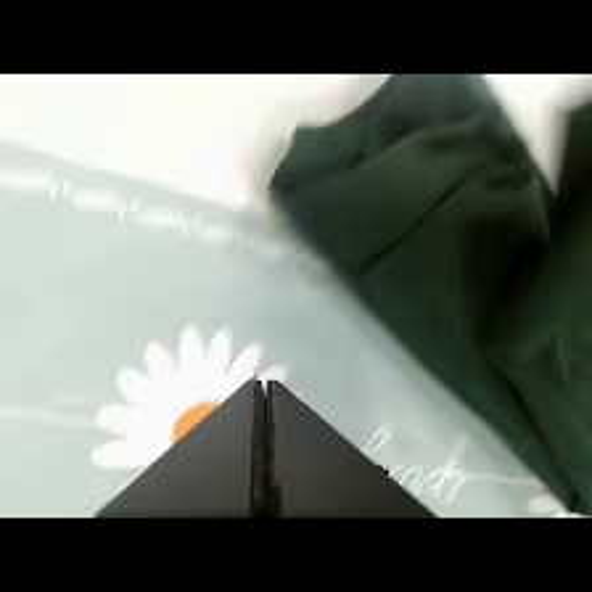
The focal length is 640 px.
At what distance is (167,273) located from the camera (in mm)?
333

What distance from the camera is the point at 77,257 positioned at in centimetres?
31.3

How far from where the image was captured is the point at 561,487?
0.463 m

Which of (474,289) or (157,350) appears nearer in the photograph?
(157,350)

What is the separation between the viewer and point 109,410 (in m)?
0.316

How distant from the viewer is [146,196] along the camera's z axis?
330 mm

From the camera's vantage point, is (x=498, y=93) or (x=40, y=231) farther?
(x=498, y=93)

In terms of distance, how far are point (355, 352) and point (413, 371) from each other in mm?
47

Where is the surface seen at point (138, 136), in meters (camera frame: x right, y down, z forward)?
(-0.071, -0.089, 0.330)

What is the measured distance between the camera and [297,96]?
0.375 m

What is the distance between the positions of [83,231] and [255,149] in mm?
109

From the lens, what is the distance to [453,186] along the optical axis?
426mm

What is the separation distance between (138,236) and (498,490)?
11.69 inches

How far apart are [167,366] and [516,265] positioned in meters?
0.261

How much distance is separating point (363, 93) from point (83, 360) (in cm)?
23.5

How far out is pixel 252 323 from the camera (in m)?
0.354

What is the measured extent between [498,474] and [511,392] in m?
0.057

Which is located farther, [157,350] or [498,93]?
[498,93]

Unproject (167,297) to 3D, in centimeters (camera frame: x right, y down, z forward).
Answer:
(-5.6, -0.5, 33.2)

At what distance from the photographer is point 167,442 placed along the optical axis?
329 millimetres

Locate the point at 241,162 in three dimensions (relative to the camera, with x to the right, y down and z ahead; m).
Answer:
(-0.019, -0.081, 0.356)
